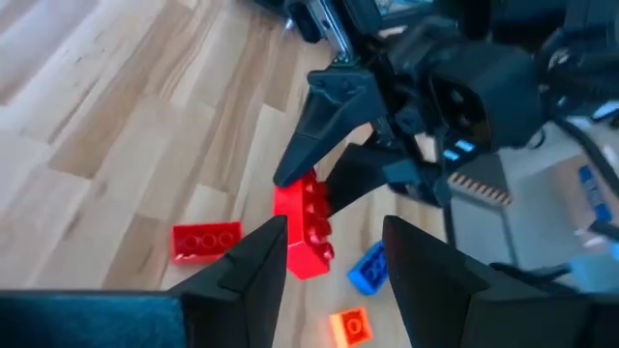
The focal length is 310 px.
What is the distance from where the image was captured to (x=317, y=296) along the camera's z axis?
1.115 ft

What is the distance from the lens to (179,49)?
0.398 meters

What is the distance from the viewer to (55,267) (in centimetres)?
24.9

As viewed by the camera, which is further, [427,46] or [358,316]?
[358,316]

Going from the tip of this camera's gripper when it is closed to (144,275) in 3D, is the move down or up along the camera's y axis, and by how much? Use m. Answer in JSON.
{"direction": "down", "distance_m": 0.069}

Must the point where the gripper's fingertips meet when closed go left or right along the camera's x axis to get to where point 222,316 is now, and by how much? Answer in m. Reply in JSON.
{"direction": "left", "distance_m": 0.024}

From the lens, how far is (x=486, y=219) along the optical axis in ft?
6.697

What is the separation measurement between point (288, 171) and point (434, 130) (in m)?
0.091

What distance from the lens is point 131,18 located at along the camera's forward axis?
1.262 feet

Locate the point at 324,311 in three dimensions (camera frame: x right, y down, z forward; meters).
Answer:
(0.014, 0.145, 0.336)

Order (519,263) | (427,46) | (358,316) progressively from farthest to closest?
1. (519,263)
2. (358,316)
3. (427,46)

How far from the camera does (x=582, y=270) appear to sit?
88.1 cm

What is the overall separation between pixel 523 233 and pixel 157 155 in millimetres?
2515

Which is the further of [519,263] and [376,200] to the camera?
[519,263]

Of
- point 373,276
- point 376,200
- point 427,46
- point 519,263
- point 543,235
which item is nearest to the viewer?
point 427,46

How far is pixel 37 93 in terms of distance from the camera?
29.9 centimetres

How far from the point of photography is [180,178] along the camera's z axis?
0.327 m

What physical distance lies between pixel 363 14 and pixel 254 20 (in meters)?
0.354

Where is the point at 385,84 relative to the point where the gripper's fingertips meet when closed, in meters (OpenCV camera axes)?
(0.035, -0.075, 0.080)

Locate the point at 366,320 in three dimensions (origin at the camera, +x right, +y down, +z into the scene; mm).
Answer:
(57, 151, 327)

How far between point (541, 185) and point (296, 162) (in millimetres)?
2999

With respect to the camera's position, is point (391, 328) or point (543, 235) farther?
point (543, 235)

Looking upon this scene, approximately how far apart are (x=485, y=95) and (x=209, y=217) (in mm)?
268

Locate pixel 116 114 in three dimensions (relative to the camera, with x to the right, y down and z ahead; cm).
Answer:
(-20.4, -6.5, 32.4)

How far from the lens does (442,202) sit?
0.750 ft

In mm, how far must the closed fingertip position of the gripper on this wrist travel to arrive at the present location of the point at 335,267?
269

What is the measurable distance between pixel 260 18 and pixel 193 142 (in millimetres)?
263
